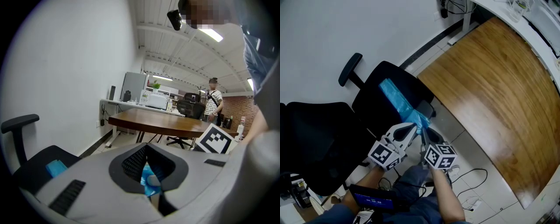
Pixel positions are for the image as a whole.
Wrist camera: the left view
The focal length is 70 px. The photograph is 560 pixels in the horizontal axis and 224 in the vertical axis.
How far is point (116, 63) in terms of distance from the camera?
3.005 feet

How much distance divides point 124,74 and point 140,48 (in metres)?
1.413

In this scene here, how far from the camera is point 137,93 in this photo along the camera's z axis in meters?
1.454

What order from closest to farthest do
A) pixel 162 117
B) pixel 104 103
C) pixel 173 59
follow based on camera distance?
pixel 162 117, pixel 104 103, pixel 173 59

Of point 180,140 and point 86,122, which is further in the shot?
point 180,140

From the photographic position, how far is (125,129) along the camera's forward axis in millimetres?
1536

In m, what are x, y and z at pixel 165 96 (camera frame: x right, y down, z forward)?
(0.333, -0.212, 1.020)

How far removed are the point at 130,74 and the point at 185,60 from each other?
231.4 centimetres

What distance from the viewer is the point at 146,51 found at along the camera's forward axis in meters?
2.056

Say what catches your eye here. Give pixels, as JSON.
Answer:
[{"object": "person", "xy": [214, 102]}]

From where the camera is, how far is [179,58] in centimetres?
198.1

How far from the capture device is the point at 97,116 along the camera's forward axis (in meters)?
0.793

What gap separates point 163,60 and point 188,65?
110.1 cm

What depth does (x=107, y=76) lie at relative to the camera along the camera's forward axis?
2.704 feet

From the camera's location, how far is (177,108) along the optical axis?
1.129m

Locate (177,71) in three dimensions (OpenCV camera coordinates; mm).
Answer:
(1680, -1970, 2929)

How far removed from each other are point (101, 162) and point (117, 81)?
4.356 ft

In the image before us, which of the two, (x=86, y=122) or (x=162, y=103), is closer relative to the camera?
(x=86, y=122)
